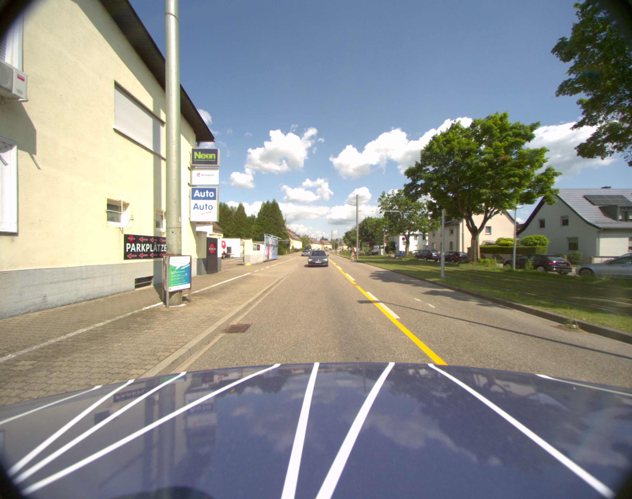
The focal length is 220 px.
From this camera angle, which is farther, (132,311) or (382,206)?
(382,206)

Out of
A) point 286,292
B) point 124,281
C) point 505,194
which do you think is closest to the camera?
point 124,281

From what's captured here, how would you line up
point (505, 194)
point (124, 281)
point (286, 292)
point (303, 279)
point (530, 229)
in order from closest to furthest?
point (124, 281), point (286, 292), point (303, 279), point (505, 194), point (530, 229)

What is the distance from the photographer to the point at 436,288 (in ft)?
32.4

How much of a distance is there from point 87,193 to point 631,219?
4394cm

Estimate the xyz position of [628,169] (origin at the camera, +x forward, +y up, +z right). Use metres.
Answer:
(10.26, 3.83, 14.40)

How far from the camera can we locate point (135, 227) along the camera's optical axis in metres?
7.37

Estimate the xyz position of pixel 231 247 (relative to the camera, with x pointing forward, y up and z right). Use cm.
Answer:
(3229, 60, -1243)

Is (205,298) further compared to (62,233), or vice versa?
(205,298)

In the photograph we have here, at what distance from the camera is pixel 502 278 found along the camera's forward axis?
12.7 metres

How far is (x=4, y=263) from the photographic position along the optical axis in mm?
4297

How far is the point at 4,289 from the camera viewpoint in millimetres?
4248

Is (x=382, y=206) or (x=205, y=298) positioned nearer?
(x=205, y=298)

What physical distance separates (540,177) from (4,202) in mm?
29279

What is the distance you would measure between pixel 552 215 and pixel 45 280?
138ft

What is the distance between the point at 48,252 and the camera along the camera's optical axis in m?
4.98

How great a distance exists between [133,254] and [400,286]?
10.1 metres

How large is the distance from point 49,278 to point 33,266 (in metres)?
0.39

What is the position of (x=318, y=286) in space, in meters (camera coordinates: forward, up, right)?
(10.01, -1.55, 0.06)

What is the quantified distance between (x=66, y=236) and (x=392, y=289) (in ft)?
33.4

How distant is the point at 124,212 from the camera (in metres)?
7.01

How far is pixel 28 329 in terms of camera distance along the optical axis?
13.7ft

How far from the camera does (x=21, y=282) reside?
4492mm
